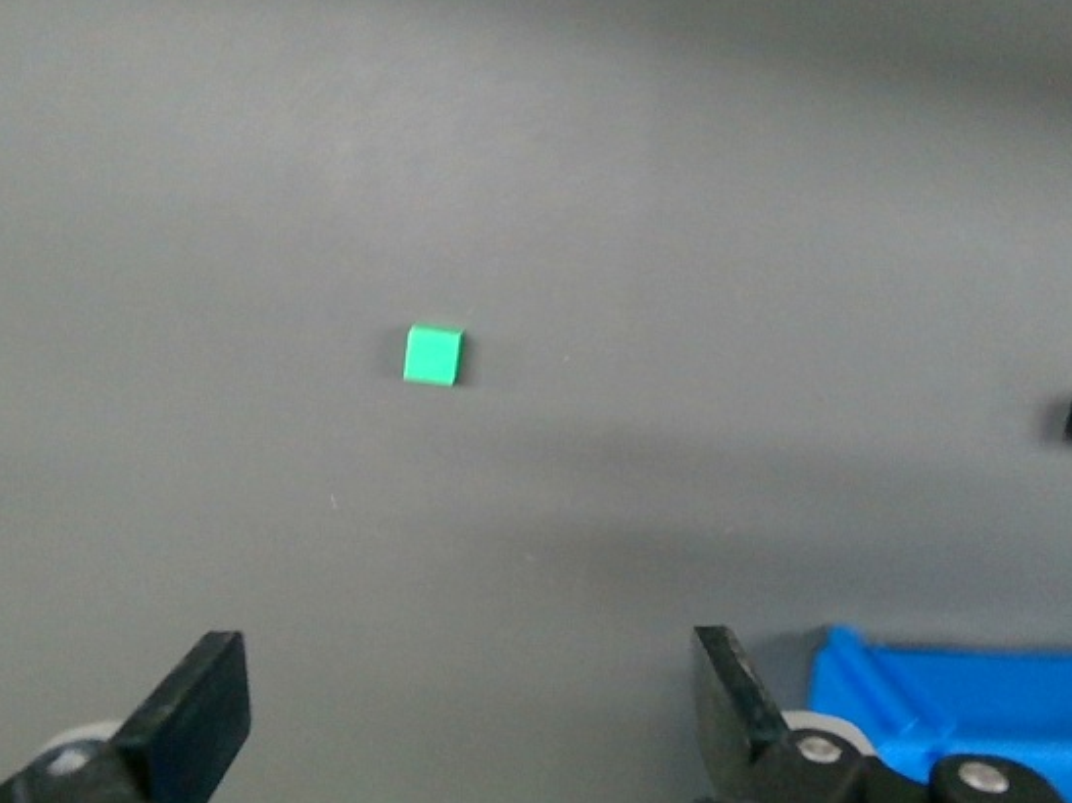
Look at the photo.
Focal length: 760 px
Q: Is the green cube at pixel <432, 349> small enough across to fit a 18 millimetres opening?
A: Nope
